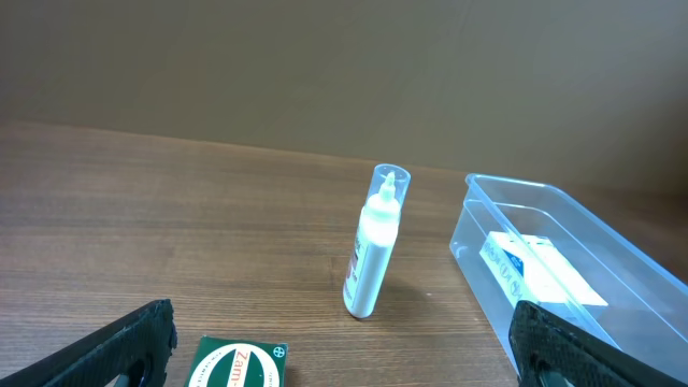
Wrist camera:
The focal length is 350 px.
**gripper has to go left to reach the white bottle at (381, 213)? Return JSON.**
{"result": false}

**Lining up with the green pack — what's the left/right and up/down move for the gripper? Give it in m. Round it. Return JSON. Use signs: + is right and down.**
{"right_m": -0.07, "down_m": 0.13}

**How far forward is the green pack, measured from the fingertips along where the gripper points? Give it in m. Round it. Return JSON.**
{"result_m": 0.08}

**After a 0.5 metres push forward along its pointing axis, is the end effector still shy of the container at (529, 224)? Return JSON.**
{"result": false}

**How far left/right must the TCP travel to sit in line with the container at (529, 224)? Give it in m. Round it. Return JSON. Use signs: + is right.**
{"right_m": 0.22}

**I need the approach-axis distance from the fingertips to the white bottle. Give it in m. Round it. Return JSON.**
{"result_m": 0.17}

